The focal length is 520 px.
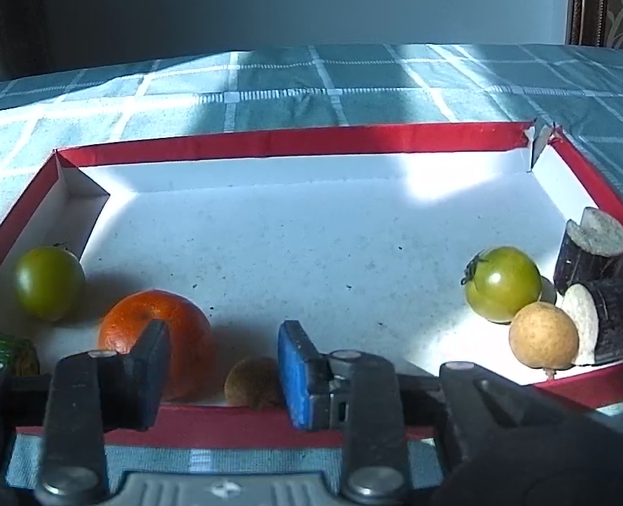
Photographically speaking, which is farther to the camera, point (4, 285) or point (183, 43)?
point (183, 43)

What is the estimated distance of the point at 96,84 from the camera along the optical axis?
496 millimetres

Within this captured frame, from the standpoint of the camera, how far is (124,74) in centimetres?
51.6

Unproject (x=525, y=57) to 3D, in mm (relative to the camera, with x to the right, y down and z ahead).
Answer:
(264, -224, 557)

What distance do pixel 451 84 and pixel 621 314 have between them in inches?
13.54

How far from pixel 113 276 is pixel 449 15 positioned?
3.227ft

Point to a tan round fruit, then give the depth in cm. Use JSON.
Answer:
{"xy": [544, 336], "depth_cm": 18.9}

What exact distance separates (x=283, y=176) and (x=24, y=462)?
0.712ft

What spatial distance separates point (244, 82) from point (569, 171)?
1.027 ft

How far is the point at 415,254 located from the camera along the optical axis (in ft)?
0.873

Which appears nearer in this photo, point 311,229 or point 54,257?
point 54,257

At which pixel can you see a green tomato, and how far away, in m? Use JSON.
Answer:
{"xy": [48, 283], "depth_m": 0.207}

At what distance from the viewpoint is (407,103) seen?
42.8cm

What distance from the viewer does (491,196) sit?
306 millimetres

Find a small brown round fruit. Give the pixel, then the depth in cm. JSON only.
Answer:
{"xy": [253, 382], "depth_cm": 17.3}

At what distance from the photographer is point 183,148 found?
0.305m

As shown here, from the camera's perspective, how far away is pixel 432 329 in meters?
0.226

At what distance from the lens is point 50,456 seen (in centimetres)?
6.3

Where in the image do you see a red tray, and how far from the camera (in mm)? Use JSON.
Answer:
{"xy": [309, 143], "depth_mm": 310}

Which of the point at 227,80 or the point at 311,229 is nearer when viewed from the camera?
the point at 311,229

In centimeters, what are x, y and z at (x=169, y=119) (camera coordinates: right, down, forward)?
(-11.5, -10.9, 40.6)
